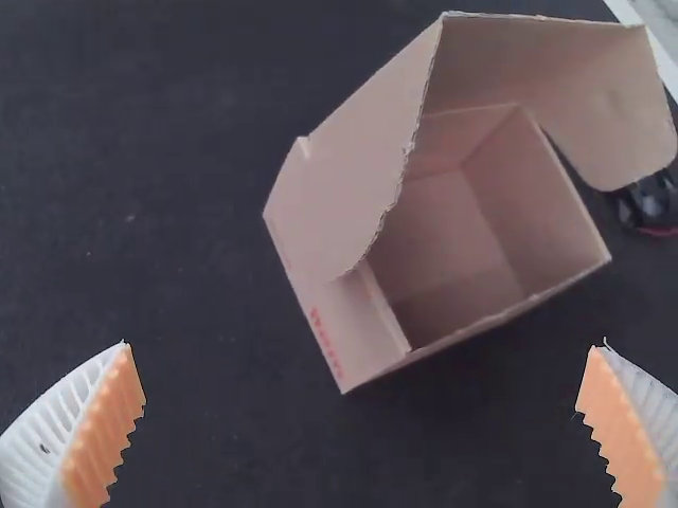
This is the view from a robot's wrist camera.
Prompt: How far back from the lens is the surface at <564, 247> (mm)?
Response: Around 385 millimetres

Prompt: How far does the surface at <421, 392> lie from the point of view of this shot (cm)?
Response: Around 37.1 centimetres

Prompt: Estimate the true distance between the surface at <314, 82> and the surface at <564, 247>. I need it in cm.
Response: Around 23.0 centimetres

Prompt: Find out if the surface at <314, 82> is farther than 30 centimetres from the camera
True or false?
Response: True

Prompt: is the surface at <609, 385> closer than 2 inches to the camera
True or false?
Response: False

